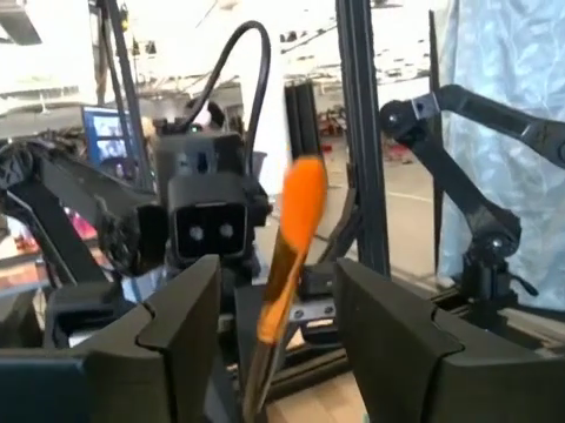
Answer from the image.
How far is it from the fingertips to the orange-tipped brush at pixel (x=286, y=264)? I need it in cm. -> About 2.8 cm.
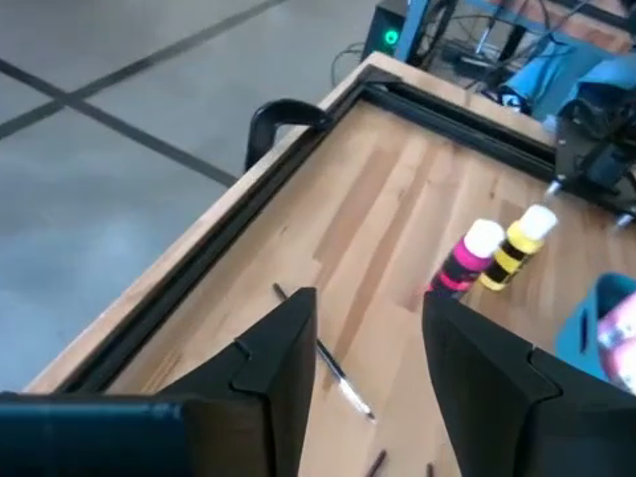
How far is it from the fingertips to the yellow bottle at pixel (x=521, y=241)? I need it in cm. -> About 33.8 cm.
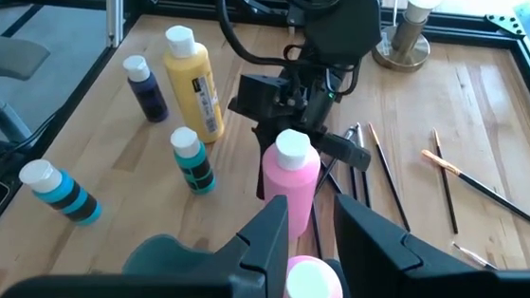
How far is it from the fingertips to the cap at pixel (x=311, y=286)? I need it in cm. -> About 9.0 cm.
